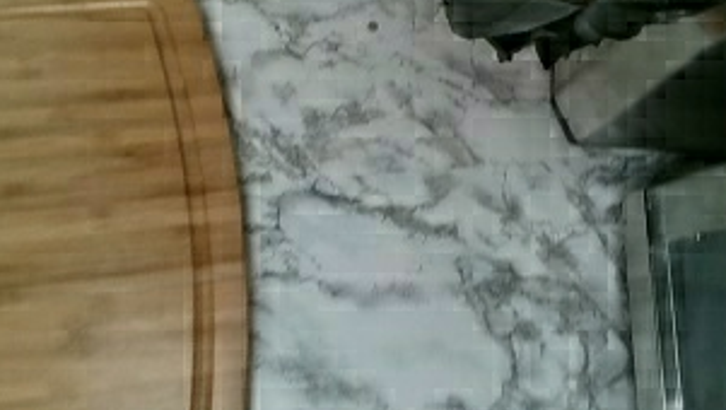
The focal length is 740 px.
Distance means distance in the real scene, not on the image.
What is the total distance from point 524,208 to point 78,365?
24.6cm

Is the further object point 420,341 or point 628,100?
point 420,341

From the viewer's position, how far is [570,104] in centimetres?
39.3

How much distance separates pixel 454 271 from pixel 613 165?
0.382ft

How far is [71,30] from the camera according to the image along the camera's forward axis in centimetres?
39.1

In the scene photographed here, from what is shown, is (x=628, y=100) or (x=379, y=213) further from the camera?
(x=379, y=213)

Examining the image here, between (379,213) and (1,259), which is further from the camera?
(379,213)

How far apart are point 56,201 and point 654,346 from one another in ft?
0.994

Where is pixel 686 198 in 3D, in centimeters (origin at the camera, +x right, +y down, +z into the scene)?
(14.9, -0.3, 33.8)

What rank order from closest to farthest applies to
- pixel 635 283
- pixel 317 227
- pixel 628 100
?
pixel 628 100 < pixel 635 283 < pixel 317 227

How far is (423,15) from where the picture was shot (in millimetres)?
436

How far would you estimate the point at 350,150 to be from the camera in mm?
417

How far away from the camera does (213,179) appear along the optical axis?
38.6 cm

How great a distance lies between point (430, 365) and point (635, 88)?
0.177 metres

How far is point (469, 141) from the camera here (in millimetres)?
426

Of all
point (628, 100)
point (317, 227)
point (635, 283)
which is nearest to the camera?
point (628, 100)

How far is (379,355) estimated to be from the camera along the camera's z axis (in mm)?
396

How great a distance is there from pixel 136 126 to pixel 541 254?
0.229 m

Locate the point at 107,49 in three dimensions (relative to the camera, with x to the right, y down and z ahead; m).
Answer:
(-0.132, -0.081, 0.392)

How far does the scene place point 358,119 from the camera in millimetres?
420

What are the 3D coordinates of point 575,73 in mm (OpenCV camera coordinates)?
(110, -68, 379)

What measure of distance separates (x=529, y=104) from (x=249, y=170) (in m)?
0.167

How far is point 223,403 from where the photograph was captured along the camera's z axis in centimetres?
36.6
